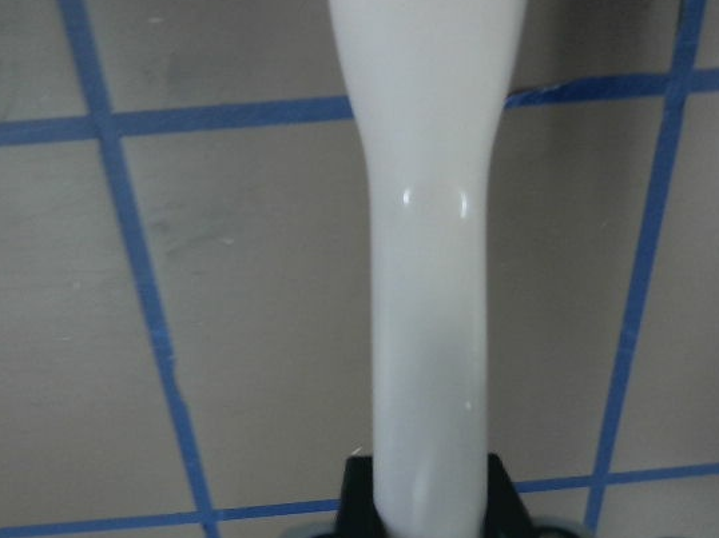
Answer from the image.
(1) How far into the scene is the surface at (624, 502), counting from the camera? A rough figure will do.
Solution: 38 centimeters
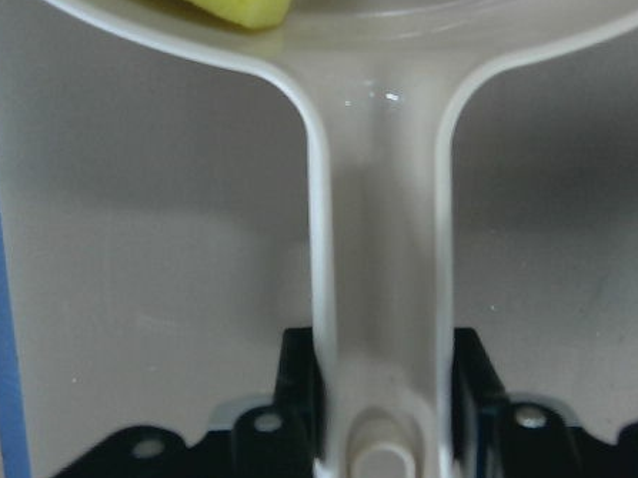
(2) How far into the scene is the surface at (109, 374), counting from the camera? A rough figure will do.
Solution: 24 centimeters
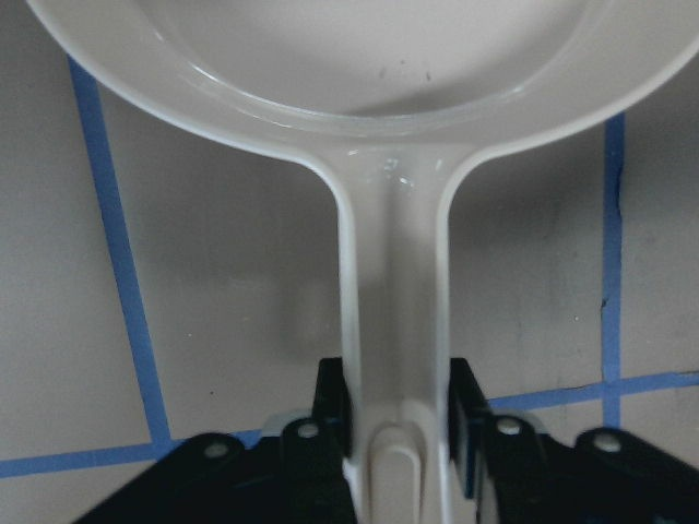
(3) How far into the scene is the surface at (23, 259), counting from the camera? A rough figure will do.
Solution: 23 centimeters
